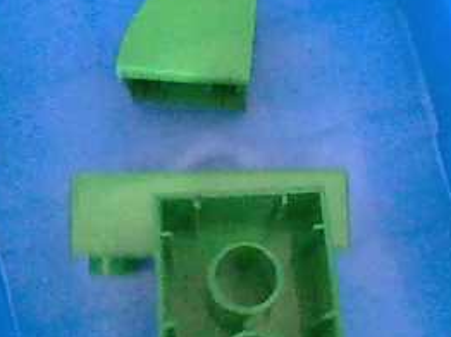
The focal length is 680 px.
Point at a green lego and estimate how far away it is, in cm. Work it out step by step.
Position in the image: (185, 54)
Edges: (131, 22), (254, 32)
Apparent span = √((254 − 131)² + (32 − 22)²) = 123 px
True span ≈ 2.9 cm
Depth = focal length × true span / apparent span = 680 × 2.9 / 123 = 16.0 cm
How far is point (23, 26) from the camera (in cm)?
18.8
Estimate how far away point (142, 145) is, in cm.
18.5
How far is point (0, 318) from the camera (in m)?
0.17
